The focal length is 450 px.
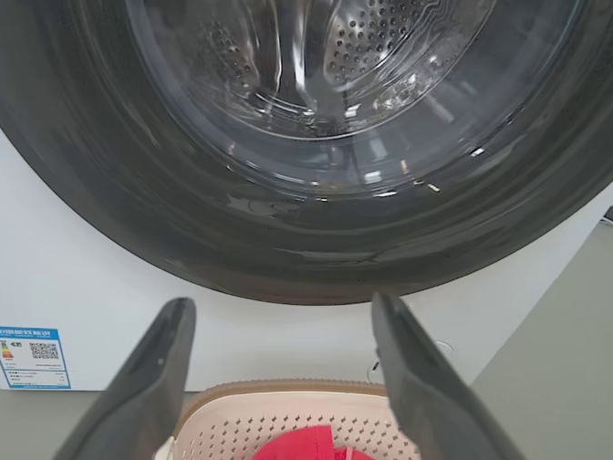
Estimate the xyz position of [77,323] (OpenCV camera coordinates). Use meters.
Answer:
(-0.229, 0.094, 0.429)

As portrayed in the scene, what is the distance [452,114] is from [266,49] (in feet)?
0.50

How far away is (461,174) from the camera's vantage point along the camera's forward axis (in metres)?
0.34

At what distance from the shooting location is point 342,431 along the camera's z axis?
0.46 meters

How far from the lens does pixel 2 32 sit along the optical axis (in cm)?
24.2

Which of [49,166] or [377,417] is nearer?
[49,166]

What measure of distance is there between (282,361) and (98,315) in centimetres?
20.5

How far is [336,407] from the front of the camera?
1.460 feet

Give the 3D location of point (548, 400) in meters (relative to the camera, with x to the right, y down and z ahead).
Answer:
(0.366, 0.258, 0.668)

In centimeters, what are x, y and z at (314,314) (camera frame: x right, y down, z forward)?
(0.7, 8.8, 45.7)

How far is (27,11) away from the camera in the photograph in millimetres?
242

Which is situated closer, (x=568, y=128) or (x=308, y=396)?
(x=568, y=128)

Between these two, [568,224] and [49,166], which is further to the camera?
[568,224]

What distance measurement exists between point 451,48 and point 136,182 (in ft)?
0.83

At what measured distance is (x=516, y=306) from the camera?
1.643 feet

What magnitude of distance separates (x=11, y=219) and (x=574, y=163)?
1.451ft

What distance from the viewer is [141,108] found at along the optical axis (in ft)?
0.99

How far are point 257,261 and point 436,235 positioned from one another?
0.485ft

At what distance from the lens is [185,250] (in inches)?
13.70

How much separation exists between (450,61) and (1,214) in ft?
1.23

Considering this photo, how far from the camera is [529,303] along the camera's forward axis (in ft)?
1.65
